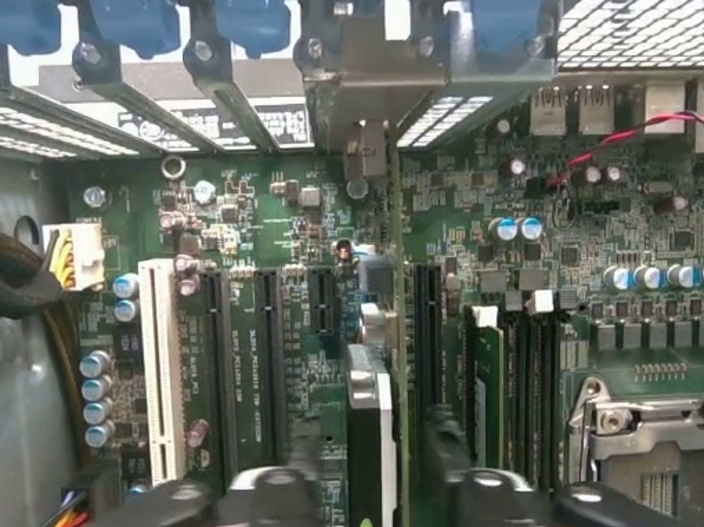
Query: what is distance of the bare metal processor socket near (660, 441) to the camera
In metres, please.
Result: 0.220 metres
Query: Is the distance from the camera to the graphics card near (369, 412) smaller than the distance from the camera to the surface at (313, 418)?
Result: yes
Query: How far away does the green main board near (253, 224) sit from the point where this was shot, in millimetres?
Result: 210 millimetres
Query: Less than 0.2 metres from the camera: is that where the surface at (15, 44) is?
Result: yes
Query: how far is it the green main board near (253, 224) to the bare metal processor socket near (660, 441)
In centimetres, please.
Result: 18.5 centimetres
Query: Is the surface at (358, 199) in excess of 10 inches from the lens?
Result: no
